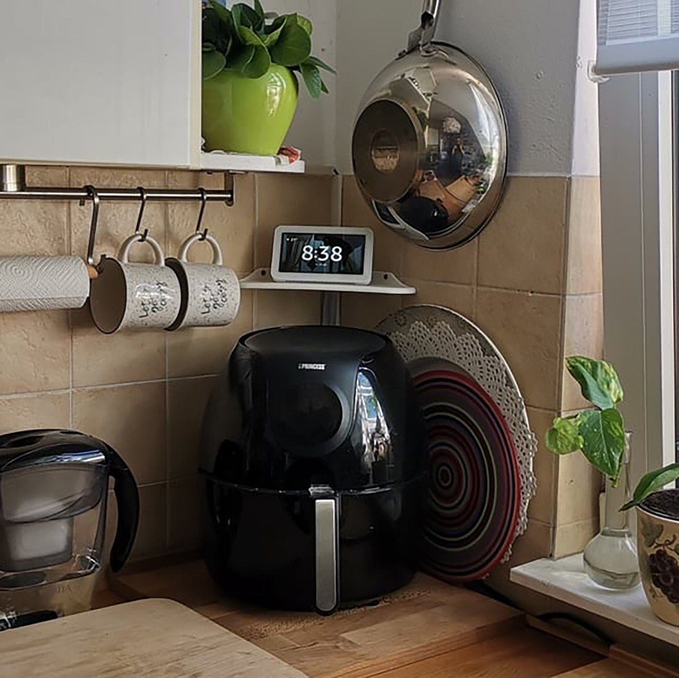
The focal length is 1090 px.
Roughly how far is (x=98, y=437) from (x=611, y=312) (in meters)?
0.74

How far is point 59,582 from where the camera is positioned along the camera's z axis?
140cm

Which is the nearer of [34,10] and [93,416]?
[34,10]

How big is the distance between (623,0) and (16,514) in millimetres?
957

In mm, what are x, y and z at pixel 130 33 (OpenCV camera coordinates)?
(-239, -350, 1251)

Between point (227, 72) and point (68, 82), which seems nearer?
point (68, 82)

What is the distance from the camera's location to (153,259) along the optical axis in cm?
159

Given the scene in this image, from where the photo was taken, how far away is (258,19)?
59.0 inches

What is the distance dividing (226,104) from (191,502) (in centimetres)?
61

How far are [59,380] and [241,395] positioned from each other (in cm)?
28

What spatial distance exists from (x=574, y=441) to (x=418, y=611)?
0.33 meters

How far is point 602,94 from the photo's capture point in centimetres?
140

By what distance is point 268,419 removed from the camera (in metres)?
1.41

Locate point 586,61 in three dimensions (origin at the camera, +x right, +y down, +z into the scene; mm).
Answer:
(318, -357, 1407)

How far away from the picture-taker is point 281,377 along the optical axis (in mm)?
1416

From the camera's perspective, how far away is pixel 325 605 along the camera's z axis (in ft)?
4.65

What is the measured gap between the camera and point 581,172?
142 cm

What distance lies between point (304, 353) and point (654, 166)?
505 millimetres

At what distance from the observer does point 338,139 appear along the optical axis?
1786 millimetres

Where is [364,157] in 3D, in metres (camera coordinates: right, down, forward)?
(0.04, -0.26, 1.59)

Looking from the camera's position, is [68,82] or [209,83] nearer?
[68,82]
